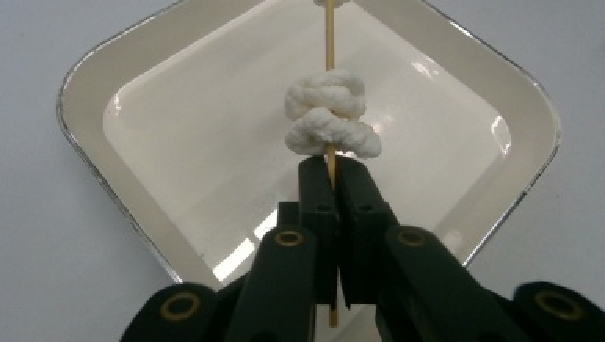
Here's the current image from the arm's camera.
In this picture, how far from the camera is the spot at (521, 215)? Seen from the camera, the spot at (521, 215) lies at a depth of 14 centimeters.
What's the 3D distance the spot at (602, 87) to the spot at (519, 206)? Measured in 3D, the distance from the spot at (602, 87) to the spot at (519, 206) is 8 centimeters.
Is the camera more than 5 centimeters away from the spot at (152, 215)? Yes
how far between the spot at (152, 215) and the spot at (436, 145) The 3D distance between the spot at (152, 215) and the spot at (436, 145) comes to 11 centimeters.
